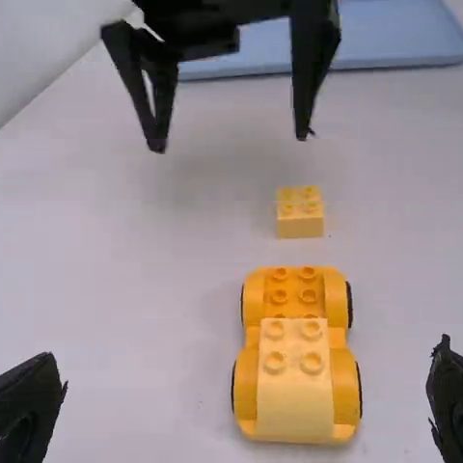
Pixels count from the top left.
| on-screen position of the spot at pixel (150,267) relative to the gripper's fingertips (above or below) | above |
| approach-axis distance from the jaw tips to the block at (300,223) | 17.1 cm |
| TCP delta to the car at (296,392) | right: 2.3 cm / down: 5.8 cm / forward: 4.4 cm |
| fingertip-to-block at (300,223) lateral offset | right: 4.0 cm |
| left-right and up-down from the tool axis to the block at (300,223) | right: 4.0 cm / down: 3.6 cm |
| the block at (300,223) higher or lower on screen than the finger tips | higher |
